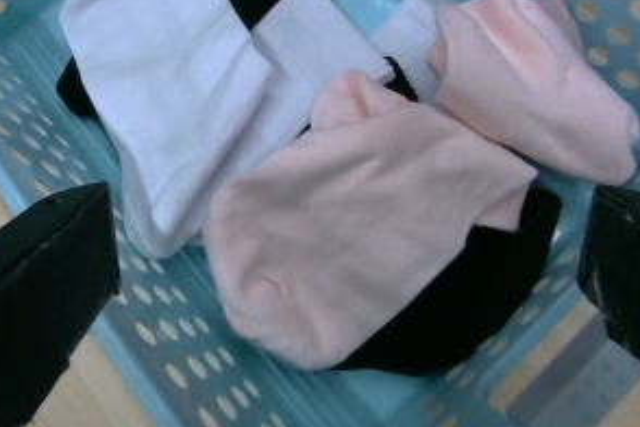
Prompt: In the camera view, does sliding the black sock at (466, 303) away from the pale pink fabric sock at (338, 227) mean moving it right or left?
Response: right

Prompt: If the photo is flipped horizontally, on which side of the black sock at (466, 303) would the pale pink fabric sock at (338, 227) appear: left or right?
Response: right

